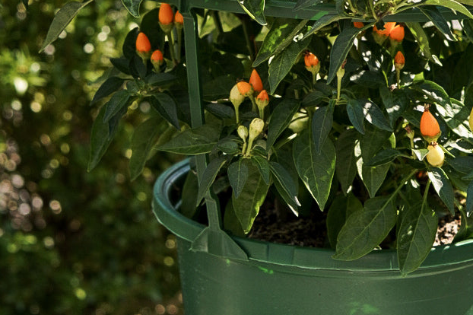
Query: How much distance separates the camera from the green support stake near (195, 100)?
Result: 0.91 m.
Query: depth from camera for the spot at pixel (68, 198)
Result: 1.38 m.
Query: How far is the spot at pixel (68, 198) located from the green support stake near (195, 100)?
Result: 0.50 m.
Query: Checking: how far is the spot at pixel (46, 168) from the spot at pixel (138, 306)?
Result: 0.14 m.
